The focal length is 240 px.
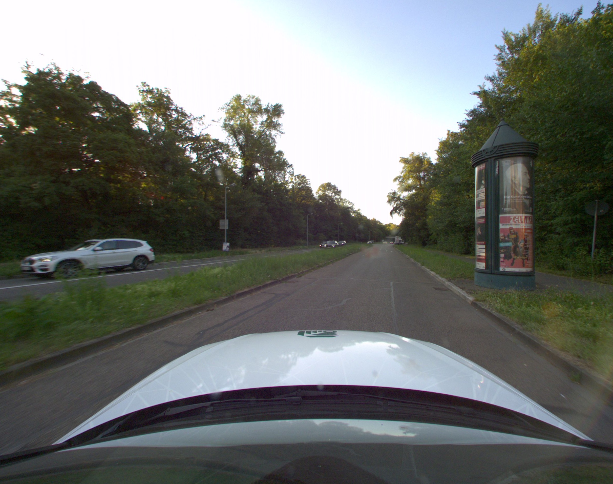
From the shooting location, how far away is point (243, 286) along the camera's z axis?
24.3 ft

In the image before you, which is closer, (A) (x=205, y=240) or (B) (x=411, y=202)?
(A) (x=205, y=240)

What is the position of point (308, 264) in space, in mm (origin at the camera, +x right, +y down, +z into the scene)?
(148, 1260, 13802)

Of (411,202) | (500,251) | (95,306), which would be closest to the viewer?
(95,306)

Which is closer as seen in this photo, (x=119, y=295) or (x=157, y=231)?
(x=119, y=295)

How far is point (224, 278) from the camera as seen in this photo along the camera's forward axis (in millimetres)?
7772

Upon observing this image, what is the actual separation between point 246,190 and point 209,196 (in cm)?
854

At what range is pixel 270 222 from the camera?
40150mm

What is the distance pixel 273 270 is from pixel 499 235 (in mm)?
7985

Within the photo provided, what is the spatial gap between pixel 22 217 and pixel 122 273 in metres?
17.9

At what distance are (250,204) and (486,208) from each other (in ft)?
85.1

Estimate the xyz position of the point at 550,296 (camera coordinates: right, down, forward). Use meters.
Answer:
(5.65, 1.25, 5.37)

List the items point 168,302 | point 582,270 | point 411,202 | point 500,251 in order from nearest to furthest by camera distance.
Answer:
1. point 168,302
2. point 500,251
3. point 582,270
4. point 411,202

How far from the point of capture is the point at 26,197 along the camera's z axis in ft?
45.6

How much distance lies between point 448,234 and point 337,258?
56.1 feet

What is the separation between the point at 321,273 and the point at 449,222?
64.8 ft

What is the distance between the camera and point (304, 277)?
34.8 ft

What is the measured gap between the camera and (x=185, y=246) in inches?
979

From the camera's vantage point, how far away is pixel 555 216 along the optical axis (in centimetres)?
1121

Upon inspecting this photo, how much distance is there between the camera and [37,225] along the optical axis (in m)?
18.6

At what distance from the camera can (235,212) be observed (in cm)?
3029

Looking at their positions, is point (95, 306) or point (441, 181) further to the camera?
point (441, 181)

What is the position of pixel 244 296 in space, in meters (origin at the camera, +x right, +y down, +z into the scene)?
(-1.77, 1.54, 6.90)
